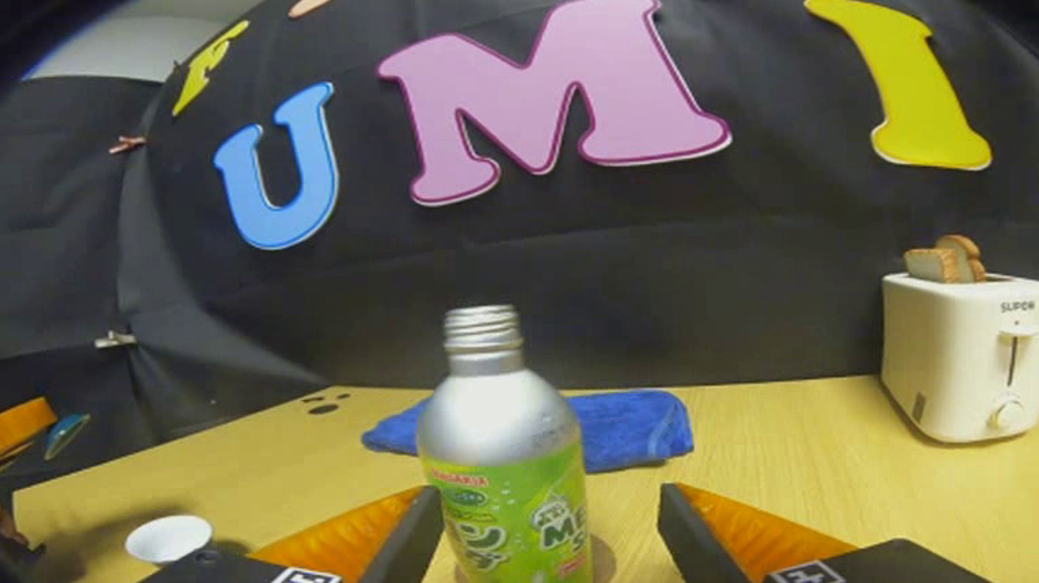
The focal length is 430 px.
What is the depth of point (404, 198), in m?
0.536
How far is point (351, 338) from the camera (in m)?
0.645
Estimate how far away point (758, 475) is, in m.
0.294
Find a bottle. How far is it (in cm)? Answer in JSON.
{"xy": [497, 429], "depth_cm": 14.7}
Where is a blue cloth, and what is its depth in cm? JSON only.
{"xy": [635, 429], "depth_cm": 37.4}
